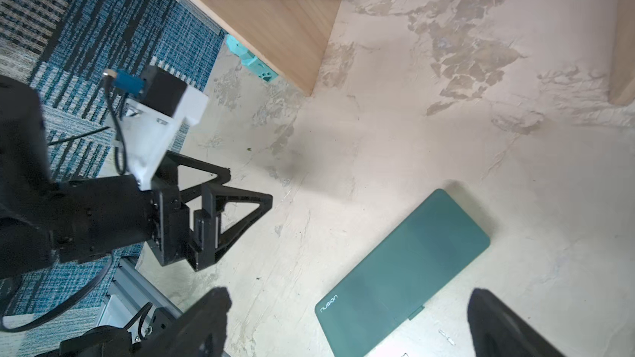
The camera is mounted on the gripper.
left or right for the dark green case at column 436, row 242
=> Right
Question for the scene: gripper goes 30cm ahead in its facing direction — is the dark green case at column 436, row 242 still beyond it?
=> No
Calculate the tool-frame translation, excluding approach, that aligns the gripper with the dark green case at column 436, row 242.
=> Right by 8.9cm, then down by 9.8cm
